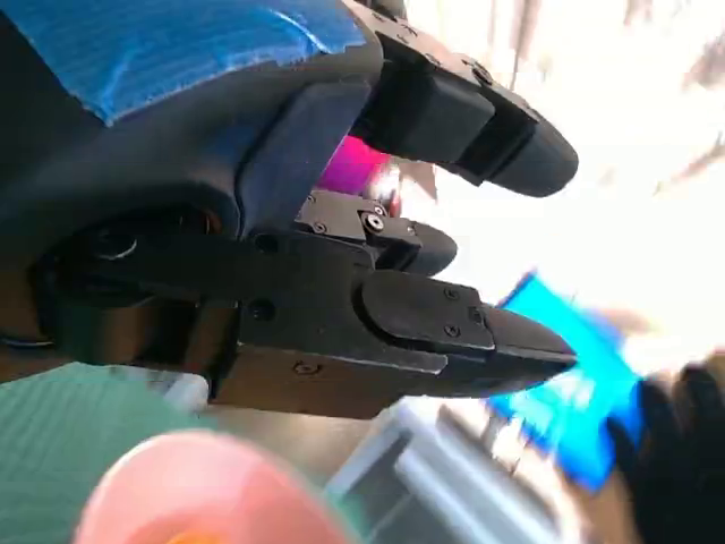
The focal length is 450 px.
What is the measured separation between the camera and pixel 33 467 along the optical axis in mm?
280

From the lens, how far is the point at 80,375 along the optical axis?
0.378 m

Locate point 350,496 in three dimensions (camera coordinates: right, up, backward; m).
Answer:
(-0.024, -0.505, -1.005)

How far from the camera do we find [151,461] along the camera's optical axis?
229 millimetres

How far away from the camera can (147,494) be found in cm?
23.6

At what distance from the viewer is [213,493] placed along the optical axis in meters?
0.284

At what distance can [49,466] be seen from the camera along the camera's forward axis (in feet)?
0.947

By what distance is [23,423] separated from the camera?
0.982 feet

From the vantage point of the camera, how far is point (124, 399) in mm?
394

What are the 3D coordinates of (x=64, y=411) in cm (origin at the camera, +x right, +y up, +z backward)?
(-22.5, -10.4, -33.3)

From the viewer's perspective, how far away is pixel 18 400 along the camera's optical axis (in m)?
0.311
